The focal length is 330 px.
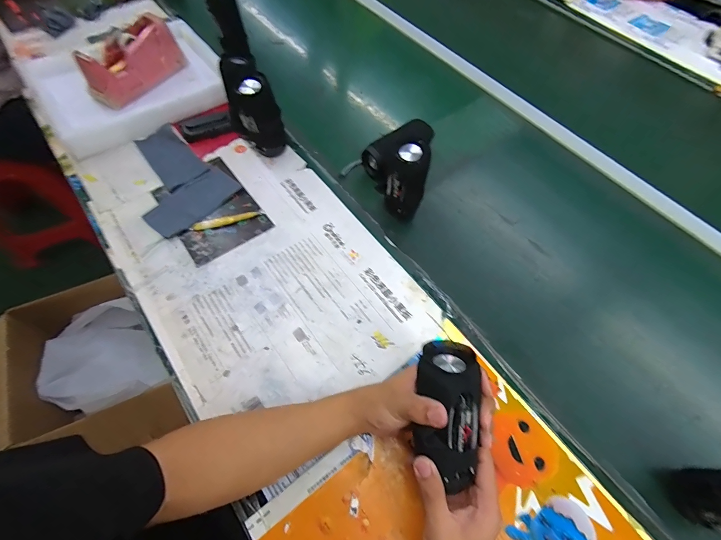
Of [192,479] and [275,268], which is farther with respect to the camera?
[275,268]

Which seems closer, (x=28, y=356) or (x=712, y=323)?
(x=712, y=323)

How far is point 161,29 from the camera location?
71.7 centimetres

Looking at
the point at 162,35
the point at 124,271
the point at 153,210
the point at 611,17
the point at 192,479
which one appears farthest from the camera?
the point at 611,17

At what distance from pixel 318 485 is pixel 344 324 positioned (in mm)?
211

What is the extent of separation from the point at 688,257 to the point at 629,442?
365 mm

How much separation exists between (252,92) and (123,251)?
34.6 cm

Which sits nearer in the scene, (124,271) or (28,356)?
(124,271)

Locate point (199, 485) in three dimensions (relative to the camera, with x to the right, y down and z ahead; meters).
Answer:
(-0.163, 0.219, 0.339)

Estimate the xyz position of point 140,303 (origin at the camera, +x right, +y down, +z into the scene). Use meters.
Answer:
(-0.338, 0.052, 0.511)

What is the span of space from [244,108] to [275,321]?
0.363 m

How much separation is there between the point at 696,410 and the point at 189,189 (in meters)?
0.896

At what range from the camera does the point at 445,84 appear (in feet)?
2.937

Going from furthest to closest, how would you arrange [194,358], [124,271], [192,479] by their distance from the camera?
1. [124,271]
2. [194,358]
3. [192,479]

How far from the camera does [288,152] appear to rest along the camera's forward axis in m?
0.669

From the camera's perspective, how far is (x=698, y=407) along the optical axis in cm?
48.9

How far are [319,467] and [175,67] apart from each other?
890 mm

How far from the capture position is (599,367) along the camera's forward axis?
559mm

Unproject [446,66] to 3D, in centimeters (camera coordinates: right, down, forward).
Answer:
(22.9, -54.1, 88.6)

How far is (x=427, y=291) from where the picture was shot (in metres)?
0.544

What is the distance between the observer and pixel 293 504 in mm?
400

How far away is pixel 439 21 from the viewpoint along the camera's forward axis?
1466 mm

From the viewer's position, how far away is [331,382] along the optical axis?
47.6 centimetres
